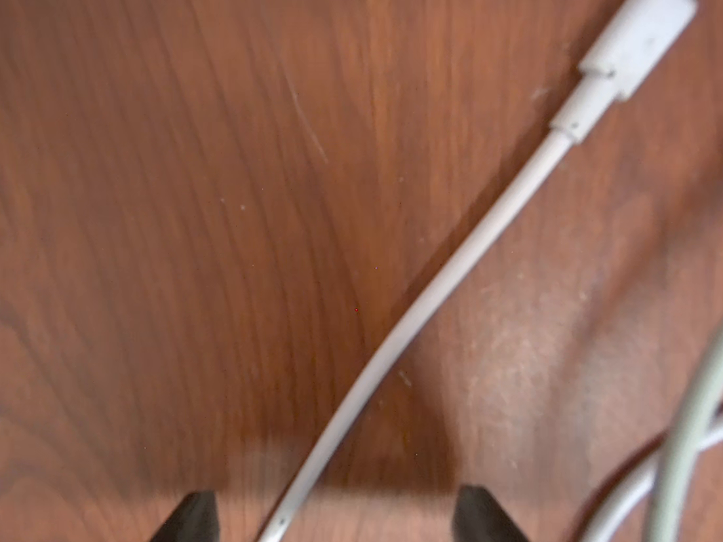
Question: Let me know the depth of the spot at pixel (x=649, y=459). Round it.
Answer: 10 cm

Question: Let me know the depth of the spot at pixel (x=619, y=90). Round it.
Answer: 8 cm

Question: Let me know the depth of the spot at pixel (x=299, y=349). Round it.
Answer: 10 cm

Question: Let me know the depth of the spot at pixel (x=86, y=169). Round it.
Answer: 9 cm

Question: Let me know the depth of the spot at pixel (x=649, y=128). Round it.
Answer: 9 cm

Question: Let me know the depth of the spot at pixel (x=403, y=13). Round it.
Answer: 8 cm

